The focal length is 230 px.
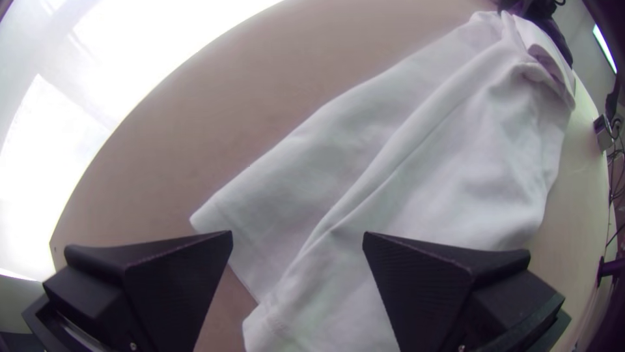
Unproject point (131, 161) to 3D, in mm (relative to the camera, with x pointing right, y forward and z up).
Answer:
(-164, 179, 18)

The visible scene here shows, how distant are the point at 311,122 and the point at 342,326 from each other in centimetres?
14.6

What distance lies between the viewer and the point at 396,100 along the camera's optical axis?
0.557 ft

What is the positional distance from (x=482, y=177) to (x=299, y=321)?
17.0cm

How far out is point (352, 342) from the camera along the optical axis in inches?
4.56

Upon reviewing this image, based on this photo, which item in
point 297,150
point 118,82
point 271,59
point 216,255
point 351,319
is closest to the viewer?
point 216,255

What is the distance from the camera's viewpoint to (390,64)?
7.22 inches

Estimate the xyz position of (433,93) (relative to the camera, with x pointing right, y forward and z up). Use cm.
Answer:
(12.7, 16.9, 8.1)

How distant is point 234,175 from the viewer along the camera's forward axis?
0.533 ft

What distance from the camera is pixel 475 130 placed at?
0.152m

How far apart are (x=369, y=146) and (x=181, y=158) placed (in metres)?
0.152

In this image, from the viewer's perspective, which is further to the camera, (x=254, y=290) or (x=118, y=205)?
(x=118, y=205)

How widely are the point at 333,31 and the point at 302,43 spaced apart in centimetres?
4.0

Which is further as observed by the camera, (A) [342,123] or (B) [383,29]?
(B) [383,29]

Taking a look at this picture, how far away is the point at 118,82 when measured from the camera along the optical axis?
25.3 centimetres

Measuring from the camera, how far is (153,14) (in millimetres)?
219

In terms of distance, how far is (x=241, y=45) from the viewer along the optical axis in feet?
0.687

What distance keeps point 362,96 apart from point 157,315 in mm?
192

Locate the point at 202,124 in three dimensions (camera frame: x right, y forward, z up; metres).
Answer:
(-0.082, 0.181, 0.049)

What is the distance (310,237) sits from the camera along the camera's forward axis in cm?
14.1

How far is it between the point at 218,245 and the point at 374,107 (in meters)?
0.152

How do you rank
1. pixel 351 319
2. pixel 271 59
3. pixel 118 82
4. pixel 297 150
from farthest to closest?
pixel 118 82 → pixel 271 59 → pixel 297 150 → pixel 351 319

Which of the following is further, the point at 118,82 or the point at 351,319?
the point at 118,82
